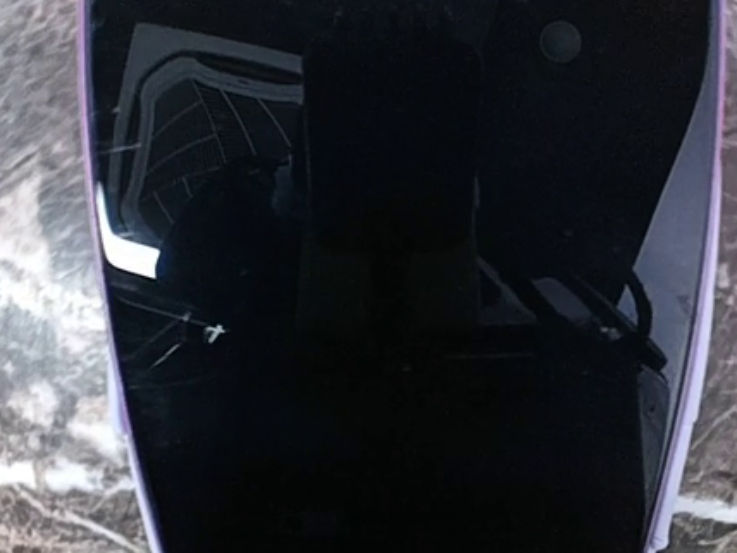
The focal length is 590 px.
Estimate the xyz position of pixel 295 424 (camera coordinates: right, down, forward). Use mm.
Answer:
(-10, 21, 81)

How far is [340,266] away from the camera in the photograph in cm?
7.7

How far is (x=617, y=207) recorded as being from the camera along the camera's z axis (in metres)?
0.074

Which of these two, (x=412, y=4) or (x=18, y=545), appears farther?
(x=18, y=545)

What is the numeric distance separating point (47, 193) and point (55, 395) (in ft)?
0.107

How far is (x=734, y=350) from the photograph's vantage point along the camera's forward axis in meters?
0.079

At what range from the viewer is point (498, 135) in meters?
0.073

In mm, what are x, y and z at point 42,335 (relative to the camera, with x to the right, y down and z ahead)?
(-52, 9, 85)

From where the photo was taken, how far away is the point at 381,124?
0.074 meters

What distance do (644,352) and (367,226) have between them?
0.043 metres

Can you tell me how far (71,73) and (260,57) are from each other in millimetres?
30

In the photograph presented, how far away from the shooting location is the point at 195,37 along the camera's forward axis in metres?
0.073

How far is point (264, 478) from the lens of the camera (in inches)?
3.23

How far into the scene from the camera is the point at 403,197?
0.246ft

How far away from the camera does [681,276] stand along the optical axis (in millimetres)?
76

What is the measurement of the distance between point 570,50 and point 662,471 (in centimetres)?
6.4

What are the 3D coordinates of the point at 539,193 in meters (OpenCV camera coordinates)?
(0.022, -0.011, 0.074)

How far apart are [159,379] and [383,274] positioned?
3.6 cm
